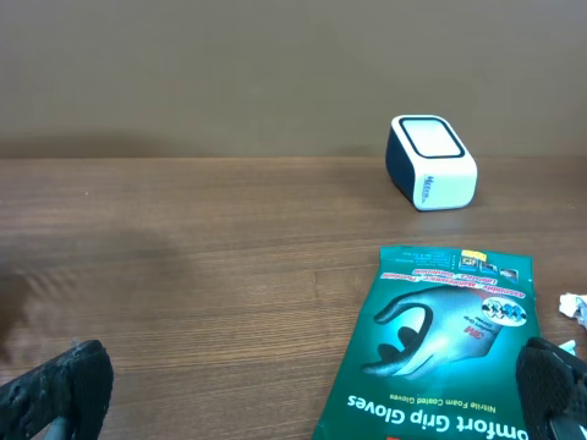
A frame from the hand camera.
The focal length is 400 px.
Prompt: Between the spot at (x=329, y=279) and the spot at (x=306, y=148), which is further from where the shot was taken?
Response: the spot at (x=306, y=148)

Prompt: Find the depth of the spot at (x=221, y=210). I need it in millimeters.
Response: 486 mm

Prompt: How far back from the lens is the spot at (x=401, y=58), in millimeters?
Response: 565 mm

